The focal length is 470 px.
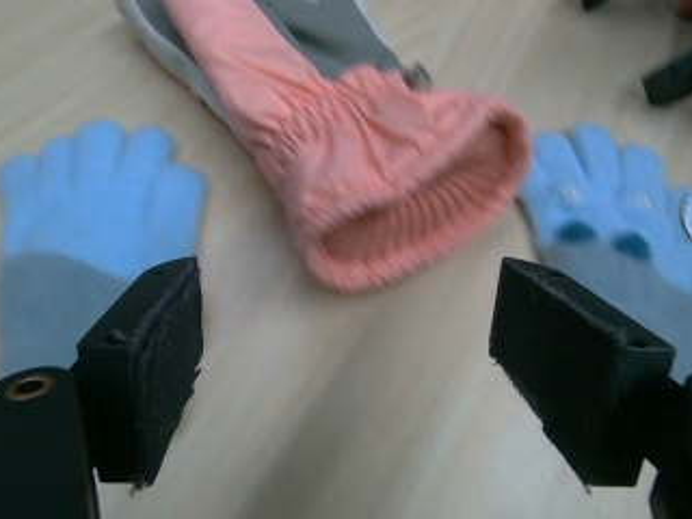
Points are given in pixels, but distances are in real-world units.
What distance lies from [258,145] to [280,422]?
10.0 cm

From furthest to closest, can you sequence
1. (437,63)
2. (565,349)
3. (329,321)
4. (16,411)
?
(437,63)
(329,321)
(565,349)
(16,411)

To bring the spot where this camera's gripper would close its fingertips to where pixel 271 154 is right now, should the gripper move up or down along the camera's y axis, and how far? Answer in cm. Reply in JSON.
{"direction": "up", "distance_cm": 4.6}

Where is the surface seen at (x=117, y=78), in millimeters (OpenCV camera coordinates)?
(-116, -92, 229)

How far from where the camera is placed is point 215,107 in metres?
0.201

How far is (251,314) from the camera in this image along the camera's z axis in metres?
0.172

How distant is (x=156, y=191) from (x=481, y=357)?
0.464 feet

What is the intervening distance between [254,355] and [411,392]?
56 mm

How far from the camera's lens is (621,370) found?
7.0 centimetres

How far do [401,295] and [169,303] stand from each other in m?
0.115

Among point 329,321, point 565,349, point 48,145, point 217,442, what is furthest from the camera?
point 48,145

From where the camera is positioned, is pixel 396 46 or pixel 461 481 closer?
pixel 461 481

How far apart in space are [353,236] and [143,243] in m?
0.080

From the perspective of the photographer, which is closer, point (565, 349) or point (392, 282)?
point (565, 349)

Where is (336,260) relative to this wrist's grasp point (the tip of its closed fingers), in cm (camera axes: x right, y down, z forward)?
(-0.4, -0.7, 4.6)

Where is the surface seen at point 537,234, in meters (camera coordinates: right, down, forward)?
(0.077, -0.010, 0.198)

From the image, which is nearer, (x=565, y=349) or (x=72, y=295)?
(x=565, y=349)

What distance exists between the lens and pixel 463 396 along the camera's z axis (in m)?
0.166

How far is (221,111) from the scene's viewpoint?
198mm

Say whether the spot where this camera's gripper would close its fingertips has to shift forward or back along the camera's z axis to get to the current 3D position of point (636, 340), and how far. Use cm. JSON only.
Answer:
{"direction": "back", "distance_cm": 4.3}

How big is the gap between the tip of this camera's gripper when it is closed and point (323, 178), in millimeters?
45

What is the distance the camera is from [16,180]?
18.5 cm

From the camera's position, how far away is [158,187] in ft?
0.616

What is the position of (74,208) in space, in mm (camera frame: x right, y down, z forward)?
(-106, -20, 175)

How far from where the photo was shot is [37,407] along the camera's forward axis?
2.29 inches

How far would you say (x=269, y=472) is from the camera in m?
0.147

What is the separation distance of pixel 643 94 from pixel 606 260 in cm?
12.8
